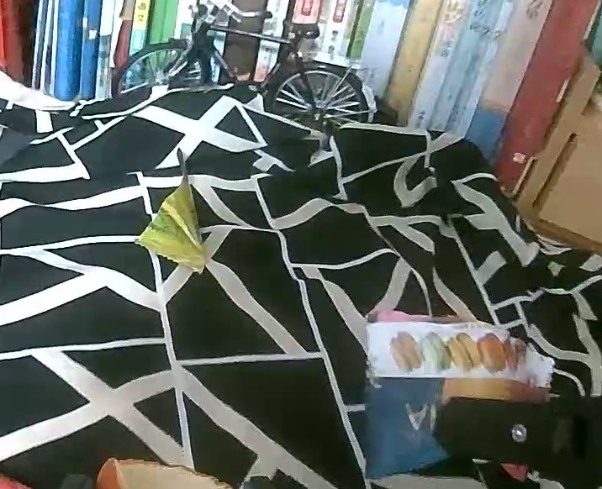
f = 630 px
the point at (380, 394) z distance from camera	21 centimetres
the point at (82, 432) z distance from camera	24 centimetres
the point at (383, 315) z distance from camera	22 centimetres
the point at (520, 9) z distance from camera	39 centimetres
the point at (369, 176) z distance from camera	41 centimetres
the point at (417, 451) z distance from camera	20 centimetres
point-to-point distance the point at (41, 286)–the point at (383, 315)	17 centimetres
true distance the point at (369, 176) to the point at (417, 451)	23 centimetres
